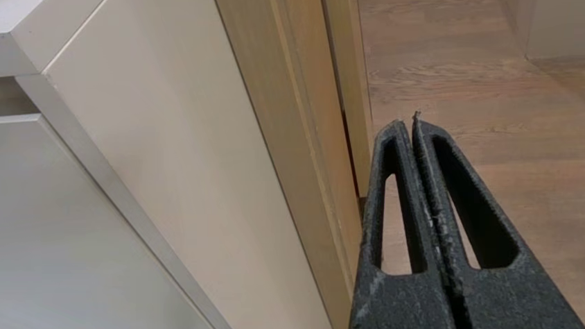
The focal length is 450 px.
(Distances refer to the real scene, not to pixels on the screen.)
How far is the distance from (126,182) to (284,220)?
0.773 ft

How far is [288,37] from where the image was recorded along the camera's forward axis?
31.3 cm

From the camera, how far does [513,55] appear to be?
4.916 feet

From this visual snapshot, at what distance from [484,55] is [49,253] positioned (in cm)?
156.9

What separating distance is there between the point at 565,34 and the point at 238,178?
1.441m

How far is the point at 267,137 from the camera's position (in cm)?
37.7

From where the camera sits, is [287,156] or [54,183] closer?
[54,183]

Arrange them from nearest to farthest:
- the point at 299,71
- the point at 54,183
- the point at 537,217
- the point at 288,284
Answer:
the point at 54,183 < the point at 299,71 < the point at 288,284 < the point at 537,217

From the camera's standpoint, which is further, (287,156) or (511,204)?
(511,204)

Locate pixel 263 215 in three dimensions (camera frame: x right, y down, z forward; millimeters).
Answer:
(-24, 43, 388)

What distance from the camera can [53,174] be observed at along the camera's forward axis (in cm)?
22.2

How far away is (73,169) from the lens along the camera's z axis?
219 mm

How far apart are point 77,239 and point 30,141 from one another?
2.57 inches

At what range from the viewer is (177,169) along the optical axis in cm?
26.1

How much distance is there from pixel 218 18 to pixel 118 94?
4.05 inches

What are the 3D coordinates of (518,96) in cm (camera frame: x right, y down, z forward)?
(73.5, -22.3, 136.5)

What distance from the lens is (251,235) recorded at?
14.36 inches

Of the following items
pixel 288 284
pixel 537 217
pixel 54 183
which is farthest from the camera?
pixel 537 217

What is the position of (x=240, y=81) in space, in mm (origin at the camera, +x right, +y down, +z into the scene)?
(-37, -62, 340)

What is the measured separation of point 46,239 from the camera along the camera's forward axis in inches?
10.22

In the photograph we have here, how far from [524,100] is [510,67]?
0.556ft

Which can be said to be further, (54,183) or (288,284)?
(288,284)

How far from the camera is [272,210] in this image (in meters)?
0.406
